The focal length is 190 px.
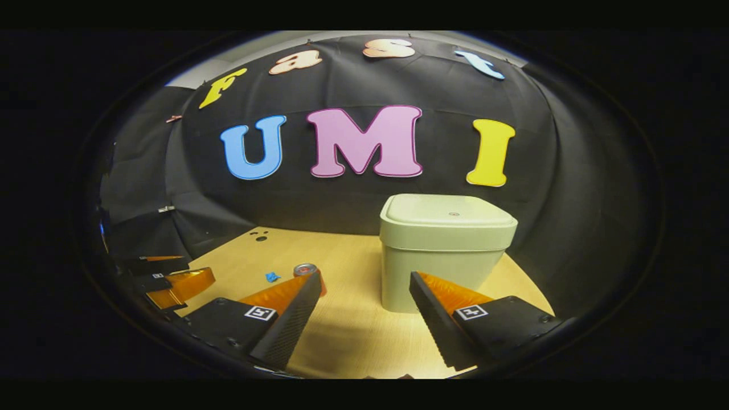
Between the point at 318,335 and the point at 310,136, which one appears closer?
the point at 318,335

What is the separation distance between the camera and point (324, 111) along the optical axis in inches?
19.42

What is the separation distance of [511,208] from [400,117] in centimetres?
59.0

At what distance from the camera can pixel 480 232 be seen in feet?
0.71

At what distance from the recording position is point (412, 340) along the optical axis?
242 millimetres

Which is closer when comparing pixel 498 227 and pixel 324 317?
pixel 498 227

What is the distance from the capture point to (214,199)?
69.6 centimetres

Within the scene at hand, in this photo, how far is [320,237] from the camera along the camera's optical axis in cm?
79.5

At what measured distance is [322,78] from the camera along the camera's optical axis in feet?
1.45

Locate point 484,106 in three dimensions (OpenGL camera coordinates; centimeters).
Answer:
(40.0, 39.1, -40.1)

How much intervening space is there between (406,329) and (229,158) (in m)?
0.89

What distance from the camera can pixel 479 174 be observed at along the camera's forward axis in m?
0.52

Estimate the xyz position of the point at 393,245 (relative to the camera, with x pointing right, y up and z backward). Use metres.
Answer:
(0.041, -0.059, -0.252)

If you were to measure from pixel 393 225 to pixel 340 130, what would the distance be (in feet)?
1.41

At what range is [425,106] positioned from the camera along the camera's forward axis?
17.69 inches

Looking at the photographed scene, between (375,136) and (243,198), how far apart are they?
25.99 inches

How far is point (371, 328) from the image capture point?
28.7 cm

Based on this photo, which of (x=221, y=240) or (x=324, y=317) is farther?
(x=221, y=240)

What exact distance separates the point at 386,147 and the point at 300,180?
0.34 metres

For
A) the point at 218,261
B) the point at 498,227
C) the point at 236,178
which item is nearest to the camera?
the point at 498,227

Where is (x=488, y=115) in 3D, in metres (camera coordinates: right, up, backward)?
(0.414, 0.357, -0.413)

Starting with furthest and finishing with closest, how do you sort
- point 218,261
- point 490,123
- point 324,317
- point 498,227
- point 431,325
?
point 218,261, point 490,123, point 324,317, point 498,227, point 431,325

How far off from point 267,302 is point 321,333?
28.4cm
